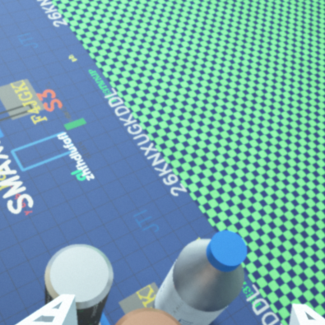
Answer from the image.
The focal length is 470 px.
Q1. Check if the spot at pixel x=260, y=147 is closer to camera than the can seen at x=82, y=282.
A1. no

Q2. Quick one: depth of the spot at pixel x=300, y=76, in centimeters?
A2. 186

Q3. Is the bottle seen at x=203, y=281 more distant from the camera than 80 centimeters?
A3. no

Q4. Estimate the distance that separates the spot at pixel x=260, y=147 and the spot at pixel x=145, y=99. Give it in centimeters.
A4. 43

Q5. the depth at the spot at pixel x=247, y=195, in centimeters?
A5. 149

